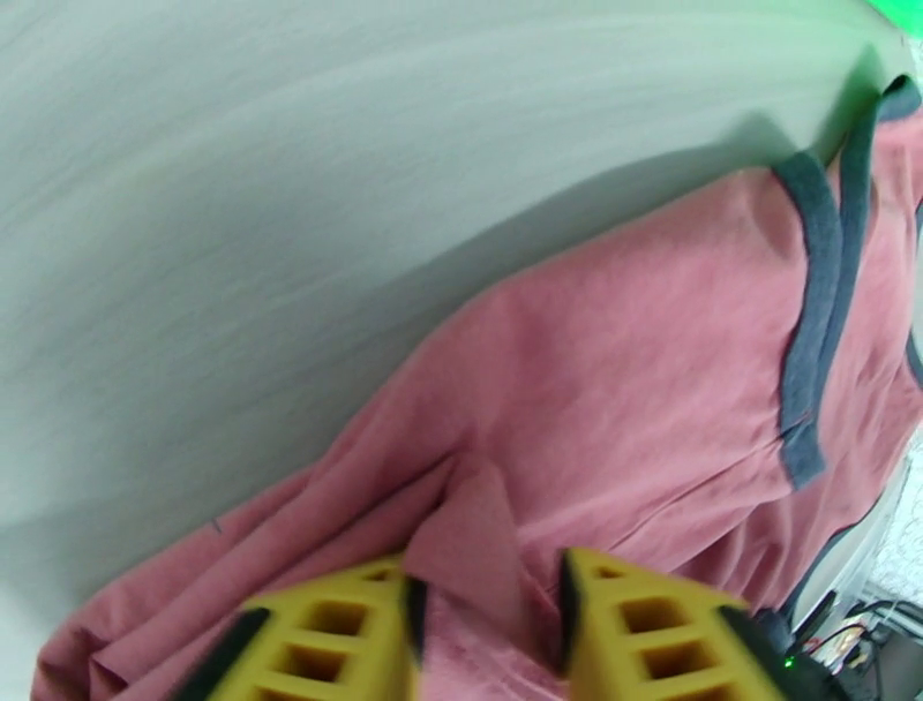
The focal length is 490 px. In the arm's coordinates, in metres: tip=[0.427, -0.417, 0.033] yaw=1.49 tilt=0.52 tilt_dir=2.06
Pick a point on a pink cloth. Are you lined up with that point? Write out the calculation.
Pink cloth: pixel (594, 405)
Spot straight below the gripper: (489, 578)
Offset right in the picture ≈ 0.023 m
Offset up in the picture ≈ 0.034 m
Picture right, in the arm's axes = (cos(yaw), sin(yaw)) = (cos(1.49), sin(1.49)) = (0.081, 0.997)
Picture up, in the arm's axes = (-sin(yaw), cos(yaw)) = (-0.997, 0.081)
Move = offset right * picture right + offset up * picture up = 0.023 * (0.081, 0.997) + 0.034 * (-0.997, 0.081) = (-0.032, 0.026) m
New position = tip + move = (0.427, -0.417) + (-0.032, 0.026) = (0.395, -0.391) m
Distance to move = sqrt((-0.032)^2 + 0.026^2) = 0.041 m
Lined up (within 0.02 m)? 0.041 >= 0.02, so no
